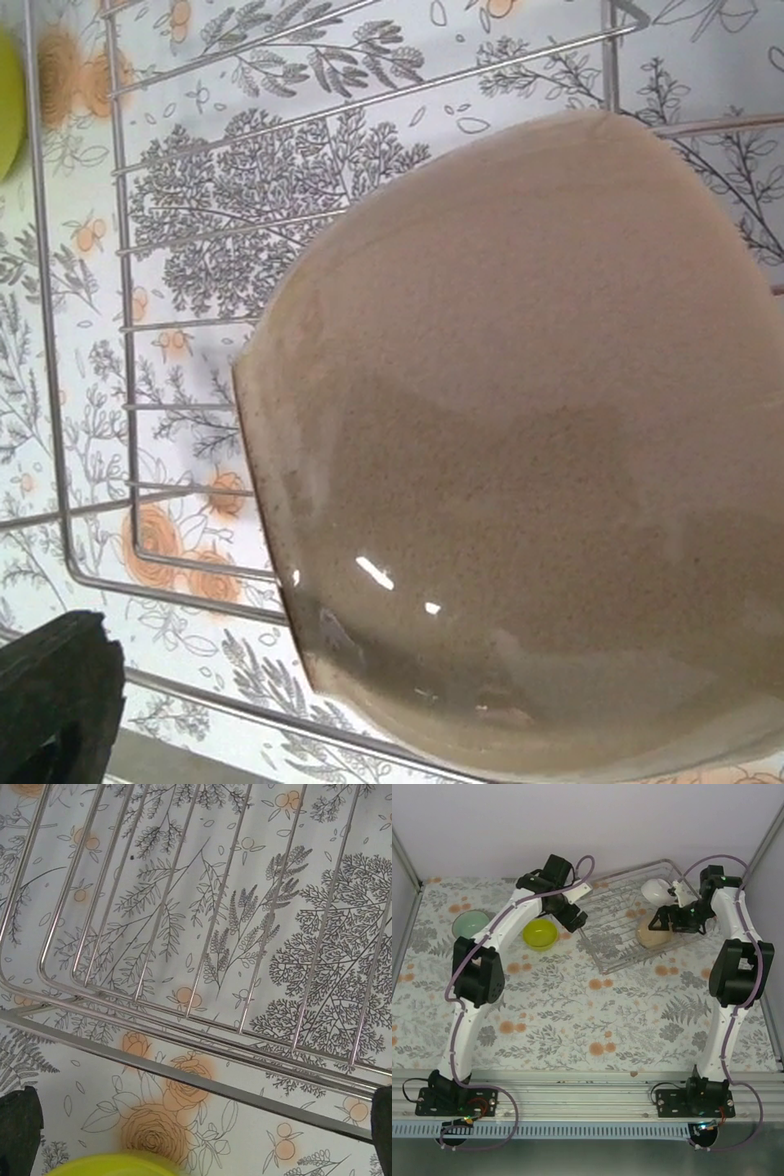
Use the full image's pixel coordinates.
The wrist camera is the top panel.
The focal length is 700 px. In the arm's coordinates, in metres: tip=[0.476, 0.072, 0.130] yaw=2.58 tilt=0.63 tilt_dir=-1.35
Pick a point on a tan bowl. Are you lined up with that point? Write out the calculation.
Tan bowl: at (546, 425)
Going straight down, the gripper lands at: (454, 647)
Offset right in the image ≈ 0.016 m
Offset up in the image ≈ 0.031 m
Image right, in the arm's axes = (cos(yaw), sin(yaw)) = (cos(2.58), sin(2.58)) = (-0.846, 0.533)
Image up, in the arm's axes = (-sin(yaw), cos(yaw)) = (-0.533, -0.846)
Move = offset right * image right + offset up * image up = 0.016 * (-0.846, 0.533) + 0.031 * (-0.533, -0.846) = (-0.030, -0.018) m
Target = tip + move = (0.476, 0.072) + (-0.030, -0.018) = (0.446, 0.054) m
Length of the move = sqrt((-0.030)^2 + (-0.018)^2) = 0.035 m
Lined up (within 0.02 m)? 0.035 >= 0.02, so no
